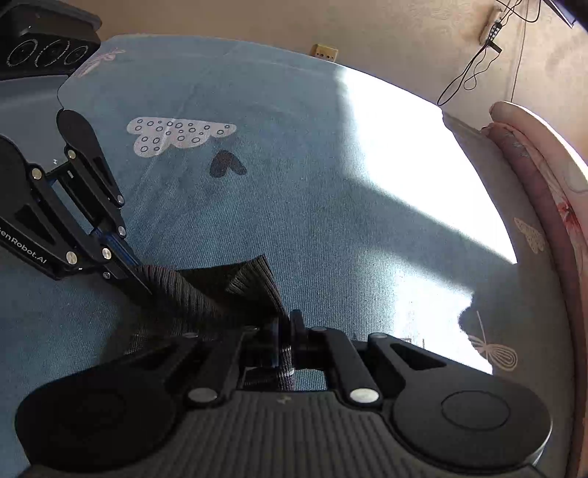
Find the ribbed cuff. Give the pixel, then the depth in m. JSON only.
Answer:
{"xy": [253, 279], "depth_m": 0.159}

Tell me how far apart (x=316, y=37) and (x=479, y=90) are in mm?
726

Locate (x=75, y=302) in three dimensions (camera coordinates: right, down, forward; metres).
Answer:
(-0.169, 0.040, 0.172)

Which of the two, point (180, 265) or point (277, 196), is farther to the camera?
point (277, 196)

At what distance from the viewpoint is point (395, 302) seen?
0.228 meters

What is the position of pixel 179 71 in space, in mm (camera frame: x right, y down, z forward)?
(-164, -282, 338)

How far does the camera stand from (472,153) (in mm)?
424

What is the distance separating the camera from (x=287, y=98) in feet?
1.136

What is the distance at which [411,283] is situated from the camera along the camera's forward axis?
0.242m

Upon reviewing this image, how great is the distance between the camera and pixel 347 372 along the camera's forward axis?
67 millimetres

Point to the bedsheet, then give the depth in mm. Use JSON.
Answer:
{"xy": [404, 154], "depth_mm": 345}

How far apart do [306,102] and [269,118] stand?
8.2cm

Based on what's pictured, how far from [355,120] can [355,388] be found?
38.4cm

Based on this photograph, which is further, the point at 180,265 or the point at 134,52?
the point at 134,52

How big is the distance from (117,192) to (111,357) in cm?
11.8

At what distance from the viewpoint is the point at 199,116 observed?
291mm

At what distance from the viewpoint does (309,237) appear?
0.797 ft

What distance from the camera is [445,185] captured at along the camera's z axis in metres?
0.337

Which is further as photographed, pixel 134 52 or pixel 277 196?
pixel 134 52

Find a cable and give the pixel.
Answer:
(473, 63)
